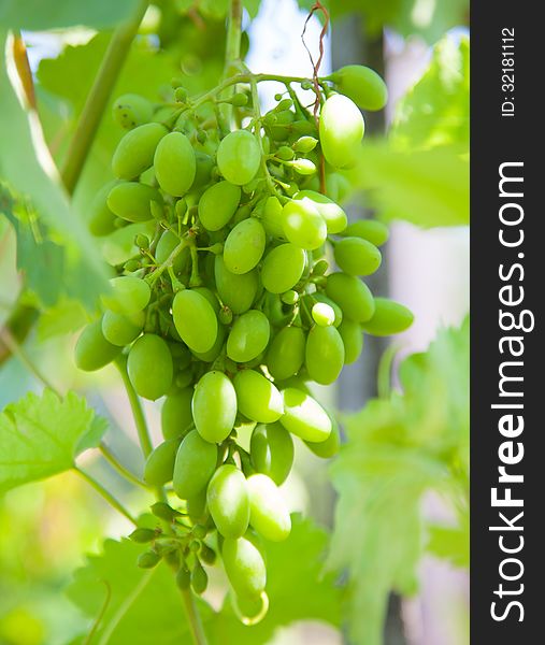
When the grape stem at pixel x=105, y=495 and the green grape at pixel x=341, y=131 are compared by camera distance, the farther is the grape stem.
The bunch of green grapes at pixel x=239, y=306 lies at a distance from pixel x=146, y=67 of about 28.3cm.
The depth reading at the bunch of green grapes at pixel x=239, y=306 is 44.3cm.
